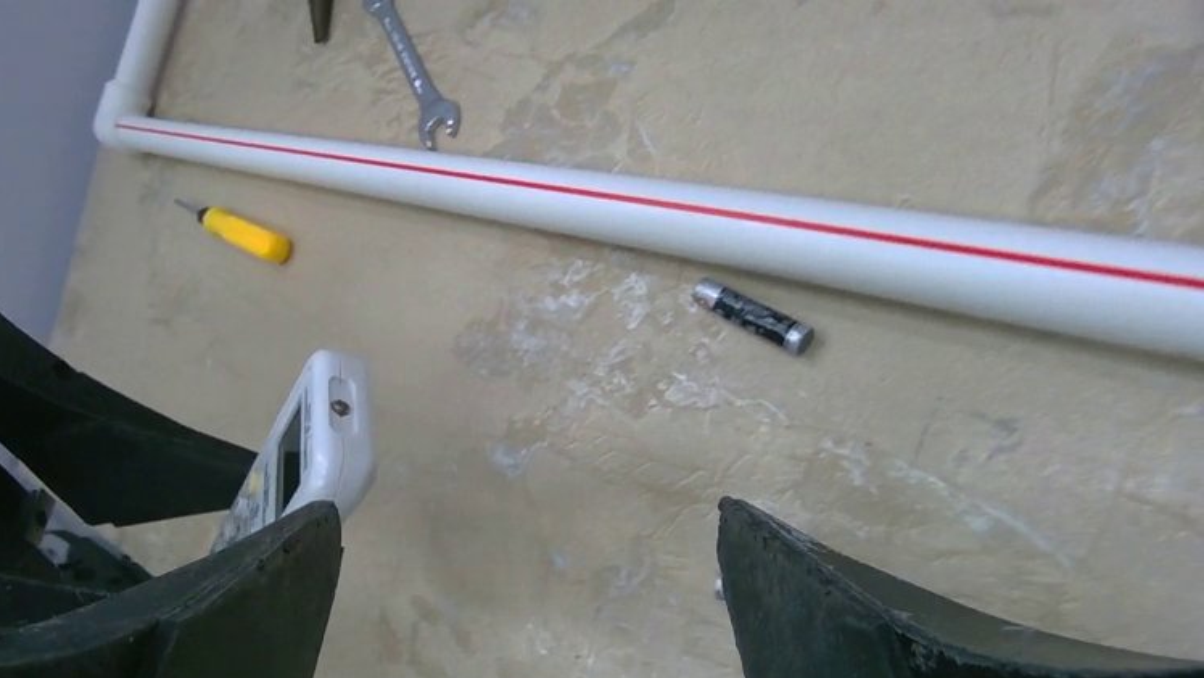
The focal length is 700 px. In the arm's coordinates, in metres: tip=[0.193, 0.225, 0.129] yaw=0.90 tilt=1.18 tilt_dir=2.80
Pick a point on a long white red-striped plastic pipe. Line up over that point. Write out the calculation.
Long white red-striped plastic pipe: pixel (1087, 285)
Where the gripper would land: (724, 540)
Error right in the picture: about 0.105 m
Error up in the picture: about 0.054 m
Picture right, in the arm's axes = (cos(yaw), sin(yaw)) = (cos(0.90), sin(0.90)) = (0.622, 0.783)
Picture up, in the arm's axes = (-sin(yaw), cos(yaw)) = (-0.783, 0.622)
Move = error right * picture right + error up * picture up = 0.105 * (0.622, 0.783) + 0.054 * (-0.783, 0.622) = (0.023, 0.116) m
New position = tip + move = (0.193, 0.225) + (0.023, 0.116) = (0.216, 0.341) m
Distance to move = sqrt(0.023^2 + 0.116^2) = 0.118 m
Lined up already (within 0.02 m)? 0.118 >= 0.02, so no
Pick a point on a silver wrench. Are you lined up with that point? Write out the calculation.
Silver wrench: pixel (438, 116)
Where the gripper would land: (724, 540)
Error right in the picture: about -0.126 m
Error up in the picture: about 0.209 m
Picture right, in the arm's axes = (cos(yaw), sin(yaw)) = (cos(0.90), sin(0.90)) = (0.622, 0.783)
Picture up, in the arm's axes = (-sin(yaw), cos(yaw)) = (-0.783, 0.622)
Move = error right * picture right + error up * picture up = -0.126 * (0.622, 0.783) + 0.209 * (-0.783, 0.622) = (-0.242, 0.031) m
New position = tip + move = (0.193, 0.225) + (-0.242, 0.031) = (-0.049, 0.256) m
Distance to move = sqrt((-0.242)^2 + 0.031^2) = 0.244 m
Lined up (within 0.02 m)? 0.244 >= 0.02, so no
